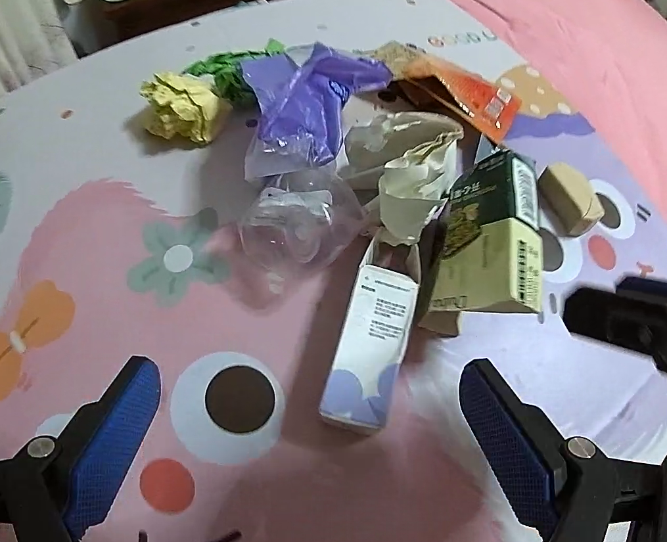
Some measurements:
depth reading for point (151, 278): 26.2 cm
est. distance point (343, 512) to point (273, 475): 4.6 cm
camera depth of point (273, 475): 21.4 cm
